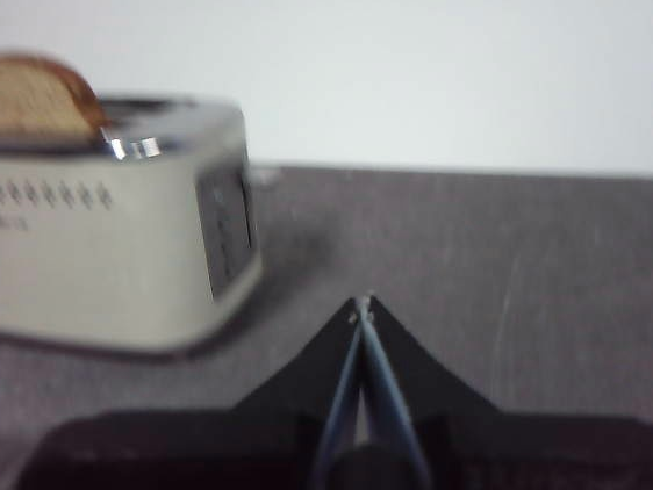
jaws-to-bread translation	221 millimetres to the left; 14 millimetres up; 256 millimetres forward
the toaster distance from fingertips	280 millimetres
